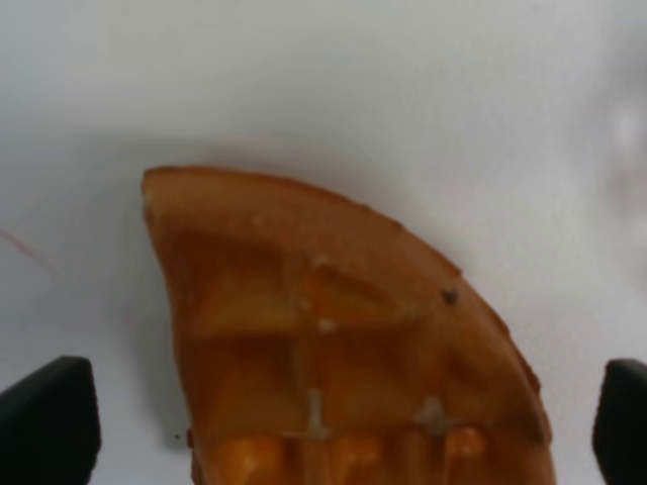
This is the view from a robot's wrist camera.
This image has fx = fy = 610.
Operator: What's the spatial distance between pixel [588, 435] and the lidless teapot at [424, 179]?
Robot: No lidless teapot in view, so I can't say.
